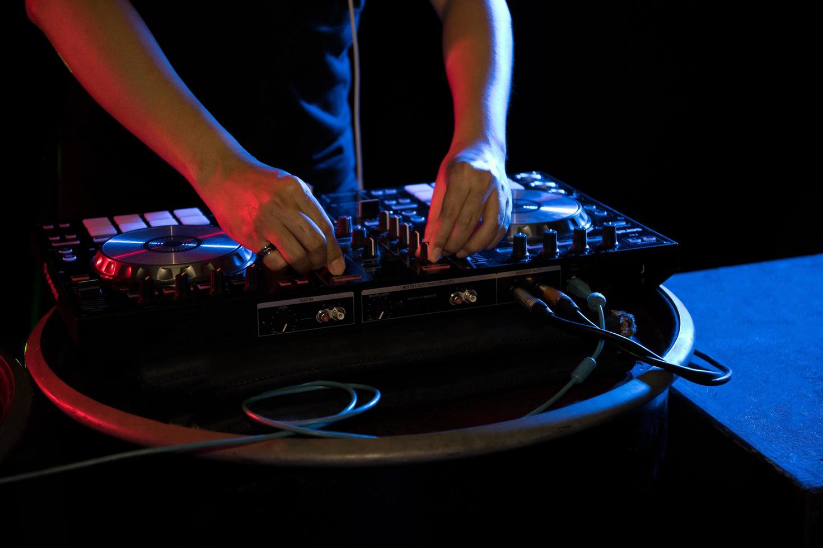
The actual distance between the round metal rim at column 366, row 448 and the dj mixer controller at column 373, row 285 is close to 20 cm.
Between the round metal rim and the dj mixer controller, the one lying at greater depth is the dj mixer controller.
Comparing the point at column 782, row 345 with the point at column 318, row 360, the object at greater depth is the point at column 782, row 345.
